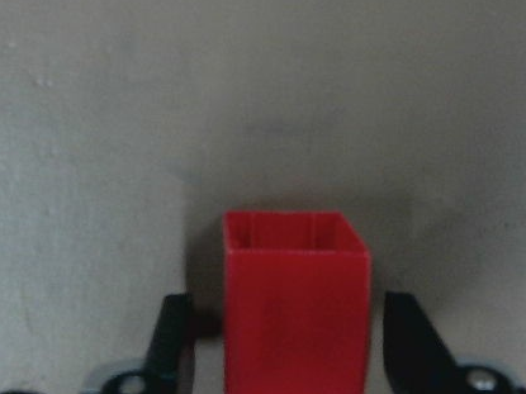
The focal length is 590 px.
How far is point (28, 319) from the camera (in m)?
0.157
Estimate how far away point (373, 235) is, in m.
0.159
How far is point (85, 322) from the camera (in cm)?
15.7
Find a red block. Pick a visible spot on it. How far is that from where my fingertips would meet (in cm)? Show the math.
Where the fingertips would meet: pixel (288, 326), depth ≈ 16.0 cm
Red block: pixel (297, 266), depth ≈ 12.6 cm
Forward = object depth - fingertip depth = 12.6 - 16.0 = -3.4 cm
Right of the fingertips ≈ -0.1 cm
Down from the fingertips ≈ -2.5 cm
Total distance = √(forward² + right² + down²) = √((-3.4)² + (-0.1)² + (-2.5)²) = 4.2 cm
